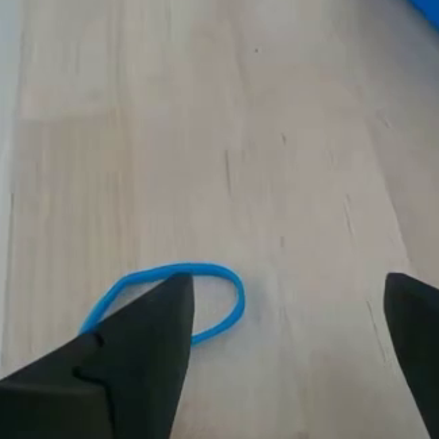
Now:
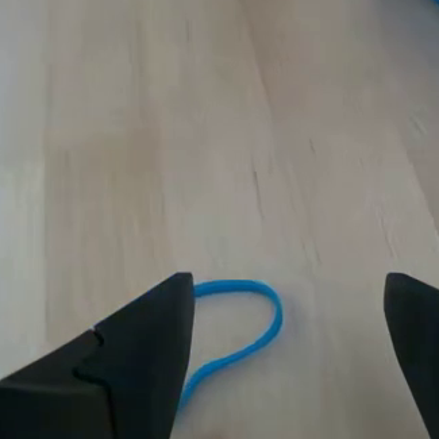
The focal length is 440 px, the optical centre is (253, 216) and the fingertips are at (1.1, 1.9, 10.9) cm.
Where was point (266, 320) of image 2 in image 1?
[229, 304]
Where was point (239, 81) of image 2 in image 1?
[216, 71]
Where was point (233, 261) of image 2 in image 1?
[198, 245]
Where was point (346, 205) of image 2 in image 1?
[314, 198]
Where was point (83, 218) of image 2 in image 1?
[48, 197]
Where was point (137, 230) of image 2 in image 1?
[103, 211]
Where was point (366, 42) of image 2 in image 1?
[342, 42]
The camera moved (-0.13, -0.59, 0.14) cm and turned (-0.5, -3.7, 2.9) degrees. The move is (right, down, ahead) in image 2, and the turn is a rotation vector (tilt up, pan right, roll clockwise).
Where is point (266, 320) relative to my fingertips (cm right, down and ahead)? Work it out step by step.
Match in image 1: (229, 304)
Lens distortion: small
Without the rotation = (229, 304) rotated by (0.5, 3.7, -2.9) degrees = (262, 300)
Shift in y = 300 - 320 = -20 px
Pixels from centre = 300 - 216 = 84 px
Depth = (focal length * move down - pixels from centre * move ahead) / shift = (440 * (-0.59) - 84 * 0.14) / (-20) = (-259.6 - 11.76) / (-20) = -271.36 / (-20) = 13.6 cm
Right of the camera = (x - centre x) * depth / focal length = (266 - 253) * 13.6 / 440 = 0.4 cm
Down from the camera = (y - centre y) * depth / focal length = (320 - 216) * 13.6 / 440 = 3.2 cm
From the fingertips = (right, down, depth) - fingertips = (0.4, 3.2, 13.6) - (1.1, 1.9, 10.9) = (-0.7, 1.3, 2.7) cm
Would the fingertips close on that exact spot? no
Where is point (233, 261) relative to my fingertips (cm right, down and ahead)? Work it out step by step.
Match in image 1: (198, 245)
Lens distortion: small
Without the rotation = (198, 245) rotated by (0.5, 3.7, -2.9) degrees = (228, 243)
Shift in y = 243 - 261 = -18 px
Pixels from centre = 243 - 216 = 27 px
Depth = (focal length * move down - pixels from centre * move ahead) / shift = (440 * (-0.59) - 27 * 0.14) / (-18) = (-259.6 - 3.78) / (-18) = -263.38 / (-18) = 14.6 cm
Right of the camera = (x - centre x) * depth / focal length = (233 - 253) * 14.6 / 440 = -0.7 cm
Down from the camera = (y - centre y) * depth / focal length = (261 - 216) * 14.6 / 440 = 1.5 cm
From the fingertips = (right, down, depth) - fingertips = (-0.7, 1.5, 14.6) - (1.1, 1.9, 10.9) = (-1.8, -0.4, 3.7) cm
Would the fingertips close on that exact spot? no
